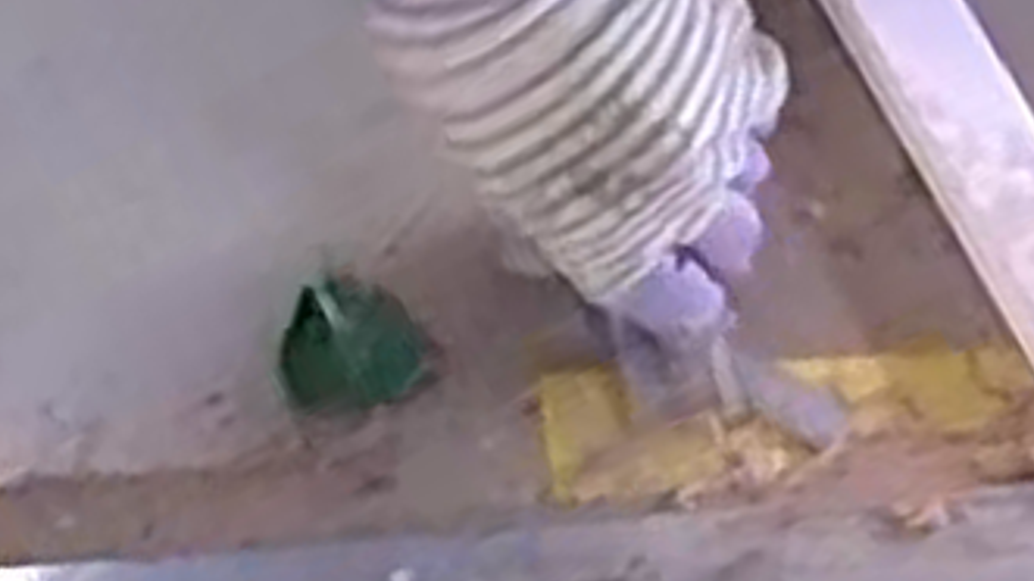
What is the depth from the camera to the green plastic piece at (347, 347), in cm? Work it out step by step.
Opposite edges: (277, 351), (435, 350)
Physical size across the view ≈ 4.0 cm
Apparent size = √((435 − 277)² + (351 − 350)²) = 158 px
Focal length ≈ 2250 px
Distance from the camera = focal length × physical size / apparent size = 2250 × 4.0 / 158 = 57.0 cm
